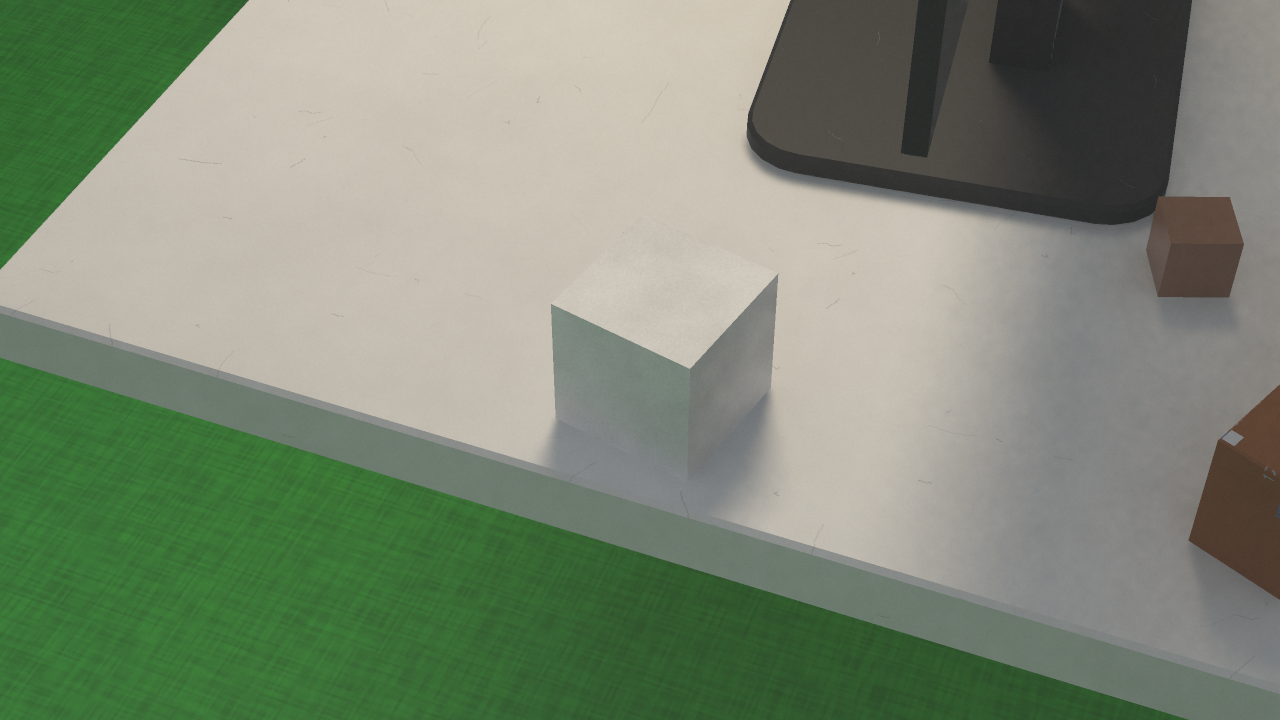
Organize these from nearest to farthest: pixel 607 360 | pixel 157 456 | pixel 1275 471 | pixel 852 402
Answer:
1. pixel 1275 471
2. pixel 607 360
3. pixel 852 402
4. pixel 157 456

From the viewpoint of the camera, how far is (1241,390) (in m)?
0.728

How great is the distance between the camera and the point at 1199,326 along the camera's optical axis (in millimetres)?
751

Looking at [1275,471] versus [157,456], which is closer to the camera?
[1275,471]

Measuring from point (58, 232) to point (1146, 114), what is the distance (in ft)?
1.437

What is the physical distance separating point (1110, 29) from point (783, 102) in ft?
0.498

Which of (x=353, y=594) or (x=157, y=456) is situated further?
(x=157, y=456)

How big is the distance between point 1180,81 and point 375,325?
35.2cm

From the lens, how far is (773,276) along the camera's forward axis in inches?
27.10

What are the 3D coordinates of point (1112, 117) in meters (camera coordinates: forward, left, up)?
(0.824, -0.193, 0.099)

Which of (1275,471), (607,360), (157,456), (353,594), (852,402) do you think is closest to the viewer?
(1275,471)

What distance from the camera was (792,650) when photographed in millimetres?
1759

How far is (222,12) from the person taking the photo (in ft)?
7.995

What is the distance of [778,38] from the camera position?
86.4 centimetres

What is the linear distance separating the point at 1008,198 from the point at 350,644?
3.588 feet

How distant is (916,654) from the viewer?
1.756 meters

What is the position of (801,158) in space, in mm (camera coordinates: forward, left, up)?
(807, -64, 80)

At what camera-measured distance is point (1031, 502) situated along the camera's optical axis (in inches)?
27.15

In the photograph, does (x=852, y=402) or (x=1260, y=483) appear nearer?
(x=1260, y=483)

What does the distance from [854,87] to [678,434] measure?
0.730ft

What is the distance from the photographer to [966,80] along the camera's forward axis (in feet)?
2.763

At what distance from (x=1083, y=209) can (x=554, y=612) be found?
1.070 meters

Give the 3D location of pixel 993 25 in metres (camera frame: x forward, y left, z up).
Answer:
(0.870, -0.152, 0.144)
